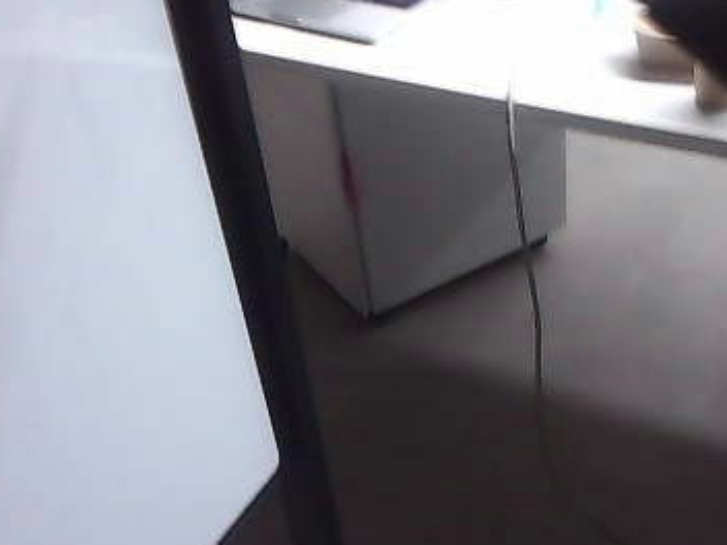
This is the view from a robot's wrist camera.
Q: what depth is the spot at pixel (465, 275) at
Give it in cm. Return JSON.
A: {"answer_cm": 203.3}
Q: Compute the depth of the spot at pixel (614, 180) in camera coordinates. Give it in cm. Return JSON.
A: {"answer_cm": 229.4}
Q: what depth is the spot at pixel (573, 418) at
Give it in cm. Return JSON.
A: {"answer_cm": 165.6}
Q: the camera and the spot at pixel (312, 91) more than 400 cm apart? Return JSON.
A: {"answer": false}
